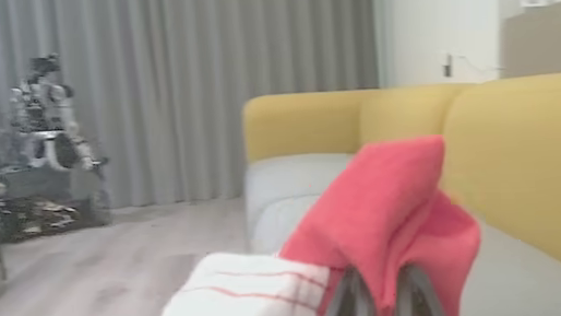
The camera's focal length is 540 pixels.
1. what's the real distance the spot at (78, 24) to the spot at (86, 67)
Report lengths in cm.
26.3
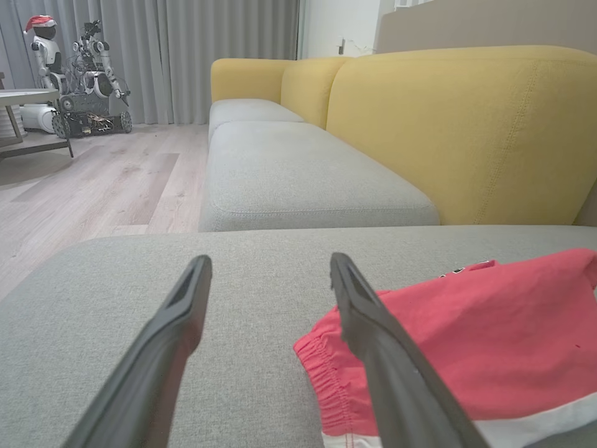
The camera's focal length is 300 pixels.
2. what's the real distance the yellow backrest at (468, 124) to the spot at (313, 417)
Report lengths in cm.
74.0
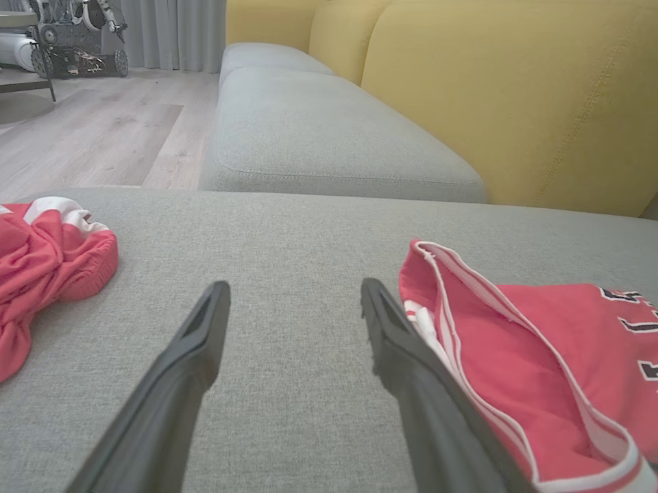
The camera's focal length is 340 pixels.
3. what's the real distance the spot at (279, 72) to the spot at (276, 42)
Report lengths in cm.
158.3
